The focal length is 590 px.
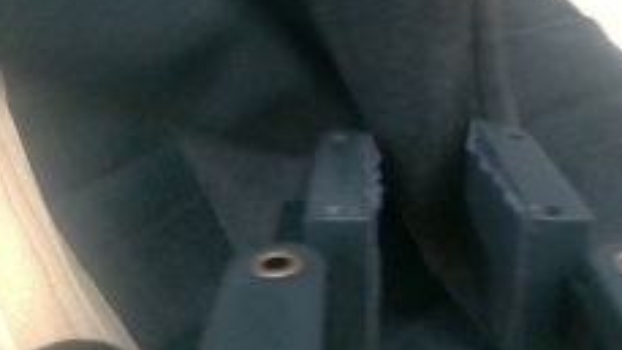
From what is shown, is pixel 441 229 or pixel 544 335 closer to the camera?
pixel 544 335

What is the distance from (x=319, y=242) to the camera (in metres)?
0.078

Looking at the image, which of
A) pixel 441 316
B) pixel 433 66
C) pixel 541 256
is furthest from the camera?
pixel 441 316

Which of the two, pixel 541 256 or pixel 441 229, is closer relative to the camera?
pixel 541 256

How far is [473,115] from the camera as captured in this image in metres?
0.118

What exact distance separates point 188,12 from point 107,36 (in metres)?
0.020

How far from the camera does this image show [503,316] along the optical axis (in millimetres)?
81

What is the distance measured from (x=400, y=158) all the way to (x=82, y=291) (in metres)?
0.144

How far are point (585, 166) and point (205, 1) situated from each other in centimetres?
12.3

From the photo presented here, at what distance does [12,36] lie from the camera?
0.454ft

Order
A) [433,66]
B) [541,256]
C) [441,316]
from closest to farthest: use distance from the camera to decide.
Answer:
[541,256], [433,66], [441,316]

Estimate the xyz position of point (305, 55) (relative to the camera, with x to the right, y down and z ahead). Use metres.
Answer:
(-0.001, -0.029, 0.144)

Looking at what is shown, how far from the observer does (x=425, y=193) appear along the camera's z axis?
0.120m

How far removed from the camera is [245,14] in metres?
0.138

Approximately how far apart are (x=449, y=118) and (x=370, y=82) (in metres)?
0.017

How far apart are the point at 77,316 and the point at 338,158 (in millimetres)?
150

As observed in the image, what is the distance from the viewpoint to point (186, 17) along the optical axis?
13.3cm

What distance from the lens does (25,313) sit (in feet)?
0.707

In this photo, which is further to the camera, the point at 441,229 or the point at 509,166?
the point at 441,229

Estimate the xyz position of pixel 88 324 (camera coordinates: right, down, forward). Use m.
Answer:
(-0.073, 0.049, 0.207)

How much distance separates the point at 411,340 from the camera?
0.172 meters

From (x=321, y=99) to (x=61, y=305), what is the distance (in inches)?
4.98

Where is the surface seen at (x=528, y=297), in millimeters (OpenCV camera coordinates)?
(29, 16, 77)
